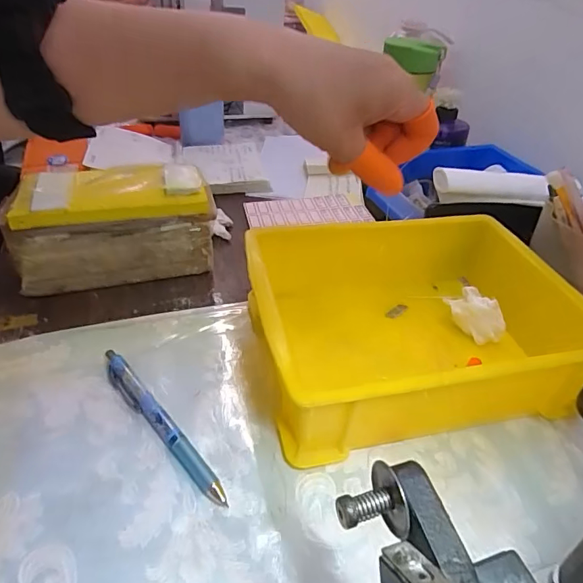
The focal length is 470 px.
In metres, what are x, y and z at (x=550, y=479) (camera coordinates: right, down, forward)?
(0.172, 0.122, 0.325)

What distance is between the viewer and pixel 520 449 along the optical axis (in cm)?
34.1

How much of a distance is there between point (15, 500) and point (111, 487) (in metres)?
0.052

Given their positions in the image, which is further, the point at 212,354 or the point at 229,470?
the point at 212,354

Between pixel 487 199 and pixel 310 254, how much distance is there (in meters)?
0.192

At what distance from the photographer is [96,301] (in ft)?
1.360

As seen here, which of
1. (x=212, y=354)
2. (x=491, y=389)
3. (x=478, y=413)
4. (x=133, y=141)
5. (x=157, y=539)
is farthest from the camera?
(x=133, y=141)

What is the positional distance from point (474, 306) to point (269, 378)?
181 millimetres

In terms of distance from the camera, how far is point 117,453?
0.308 m

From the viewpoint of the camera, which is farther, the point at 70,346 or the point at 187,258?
the point at 187,258

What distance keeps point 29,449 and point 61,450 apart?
0.068ft

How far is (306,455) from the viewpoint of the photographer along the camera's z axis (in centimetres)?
31.1

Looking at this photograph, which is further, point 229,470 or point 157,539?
point 229,470

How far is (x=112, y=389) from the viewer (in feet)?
1.133

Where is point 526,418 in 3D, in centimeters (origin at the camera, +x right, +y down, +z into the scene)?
(17.1, 9.0, 35.1)

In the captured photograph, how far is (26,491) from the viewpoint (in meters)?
0.286

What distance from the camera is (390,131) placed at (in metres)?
0.267

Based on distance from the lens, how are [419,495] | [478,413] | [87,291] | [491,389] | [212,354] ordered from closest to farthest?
1. [419,495]
2. [491,389]
3. [478,413]
4. [212,354]
5. [87,291]

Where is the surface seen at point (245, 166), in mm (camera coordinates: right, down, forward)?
(-64, -178, 636)

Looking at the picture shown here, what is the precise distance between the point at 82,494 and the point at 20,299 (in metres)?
0.200

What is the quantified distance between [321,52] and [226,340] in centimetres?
23.9

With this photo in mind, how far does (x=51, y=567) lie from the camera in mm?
261

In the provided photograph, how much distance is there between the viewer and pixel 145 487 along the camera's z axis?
0.967 ft
